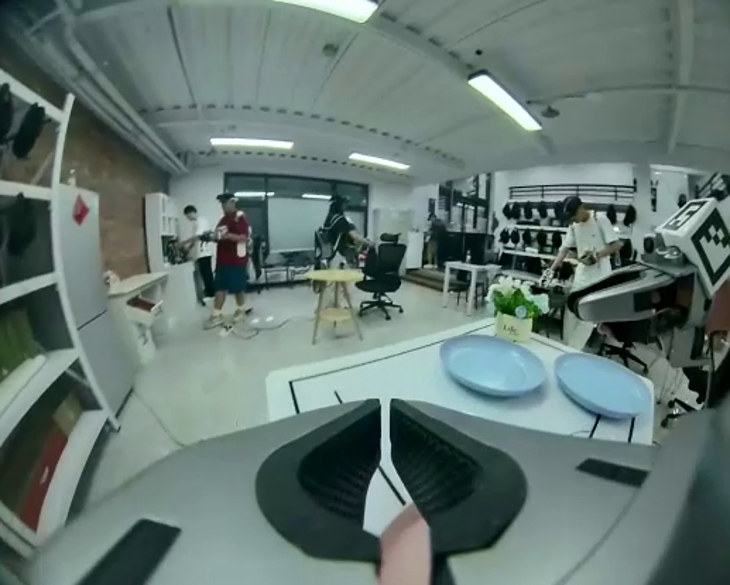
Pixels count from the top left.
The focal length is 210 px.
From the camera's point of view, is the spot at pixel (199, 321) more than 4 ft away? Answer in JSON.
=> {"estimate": true}
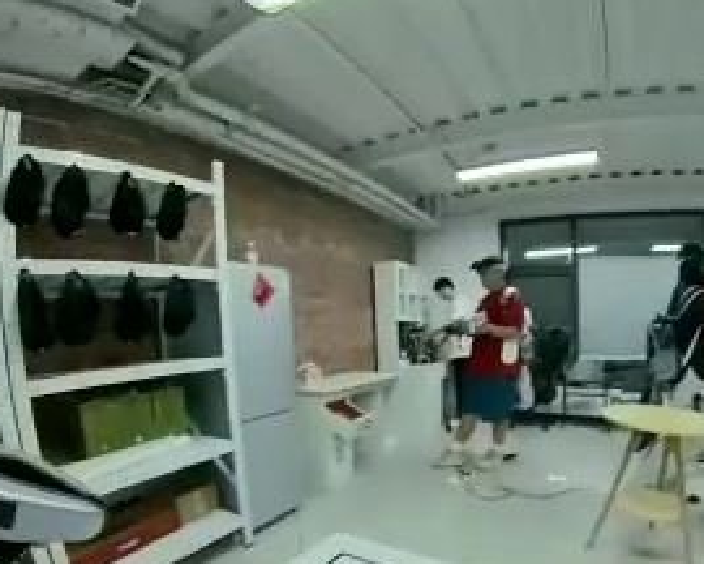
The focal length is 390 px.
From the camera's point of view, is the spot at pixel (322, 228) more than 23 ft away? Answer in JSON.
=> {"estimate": false}
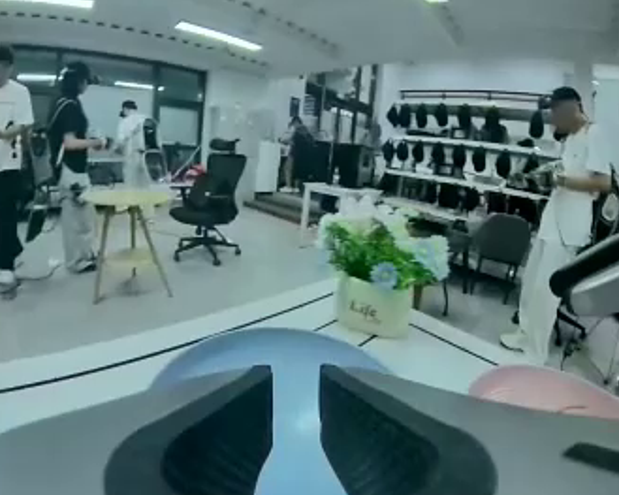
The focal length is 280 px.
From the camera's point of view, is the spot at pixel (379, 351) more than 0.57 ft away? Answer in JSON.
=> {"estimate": true}
